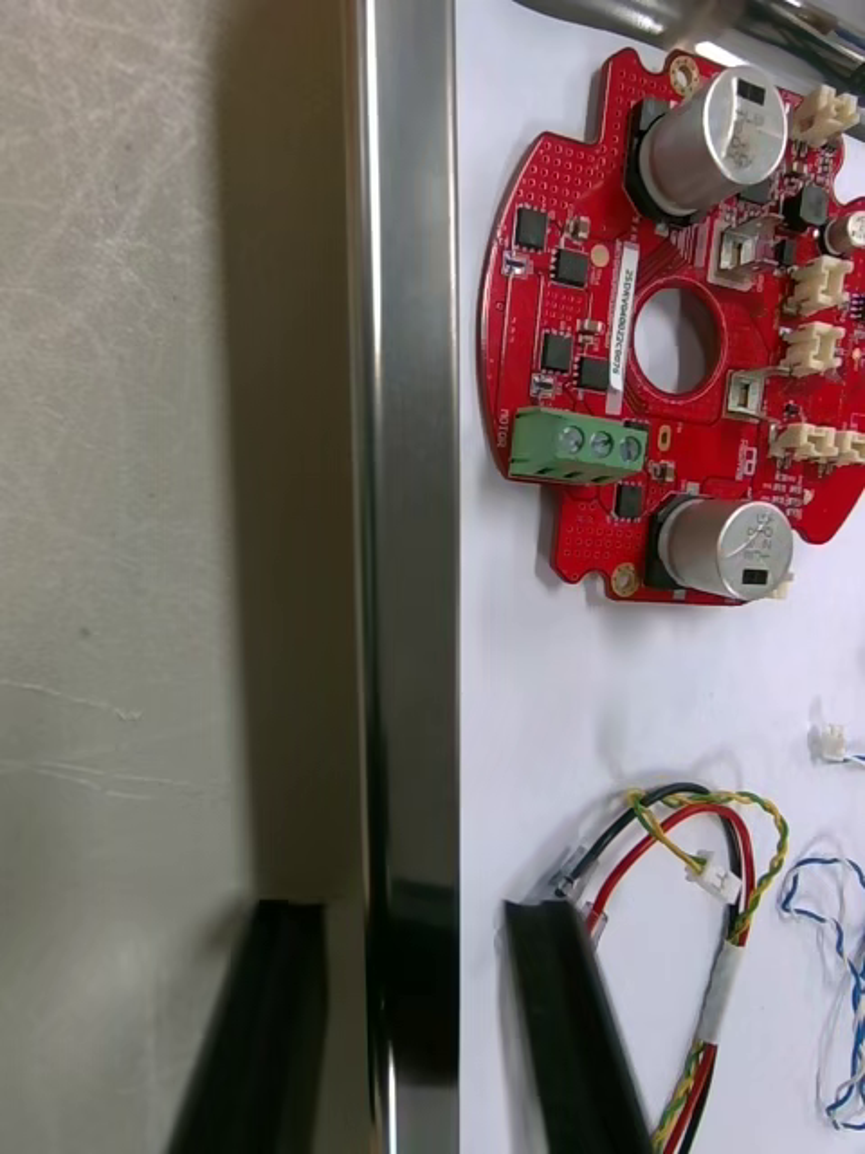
[request] Should the camera swing right or left to bring the red circuit board near (701, 446) toward the centre of the view?
[reply] Right.
[request] Would rotating the camera to the left push the red circuit board near (701, 446) further from the centre of view?
[reply] Yes.
